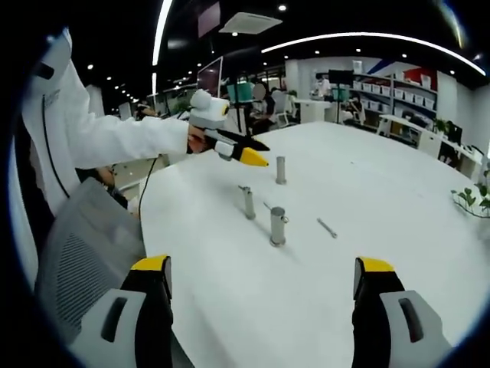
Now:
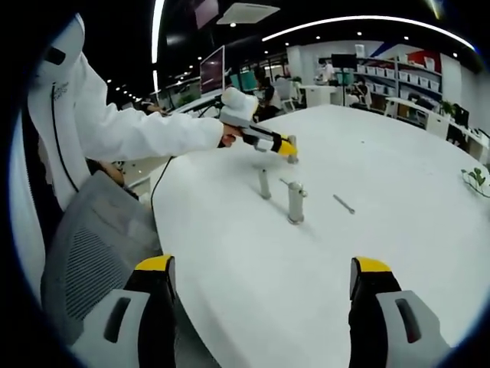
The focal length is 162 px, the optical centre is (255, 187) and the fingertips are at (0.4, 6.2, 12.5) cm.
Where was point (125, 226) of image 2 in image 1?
[113, 233]
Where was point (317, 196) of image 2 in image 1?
[301, 219]
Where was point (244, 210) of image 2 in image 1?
[228, 229]
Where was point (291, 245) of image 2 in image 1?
[272, 267]
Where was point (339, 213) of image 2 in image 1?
[322, 237]
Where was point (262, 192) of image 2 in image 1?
[246, 212]
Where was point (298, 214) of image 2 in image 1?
[280, 236]
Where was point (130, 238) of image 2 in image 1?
[118, 245]
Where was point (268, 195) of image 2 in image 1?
[252, 215]
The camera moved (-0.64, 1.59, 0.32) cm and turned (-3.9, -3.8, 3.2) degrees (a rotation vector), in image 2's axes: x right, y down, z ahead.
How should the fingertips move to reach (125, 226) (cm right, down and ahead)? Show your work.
Match in image 1: (113, 233)
Lens distortion: too large to triangulate
Depth ≈ 22.5 cm
Right of the camera ≈ -24.3 cm
Down from the camera ≈ 7.3 cm
Offset = (right, down, depth) - fingertips = (-24.3, 7.3, 22.5) - (0.4, 6.2, 12.5) = (-24.7, 1.1, 10.0) cm
Between the fingers? no
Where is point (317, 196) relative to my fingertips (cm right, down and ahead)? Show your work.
Match in image 1: (301, 219)
Lens distortion: small
Without the rotation = (301, 219) rotated by (3.9, 3.8, -3.2) degrees = (314, 205)
Disparity in y = 205 - 196 = 9 px, too small to triangulate
Depth ≈ 27.0 cm
Right of the camera ≈ 10.9 cm
Down from the camera ≈ 1.6 cm
Offset = (right, down, depth) - fingertips = (10.9, 1.6, 27.0) - (0.4, 6.2, 12.5) = (10.5, -4.6, 14.5) cm
Between the fingers? no
